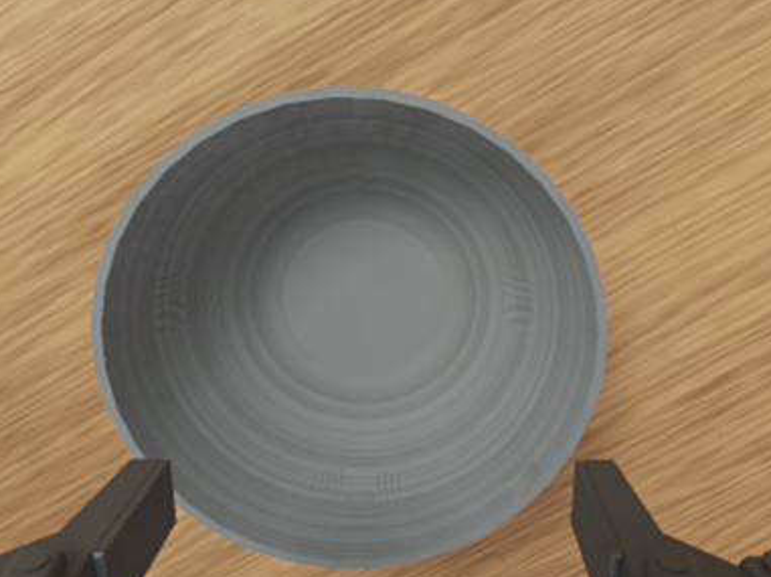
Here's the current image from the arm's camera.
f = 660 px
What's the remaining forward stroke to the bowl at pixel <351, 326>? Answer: 13.3 centimetres.
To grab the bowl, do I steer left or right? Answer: Left.
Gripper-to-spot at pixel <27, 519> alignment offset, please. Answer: 15.8 centimetres left and 9.8 centimetres down.
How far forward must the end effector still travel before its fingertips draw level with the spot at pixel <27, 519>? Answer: 13.1 centimetres.
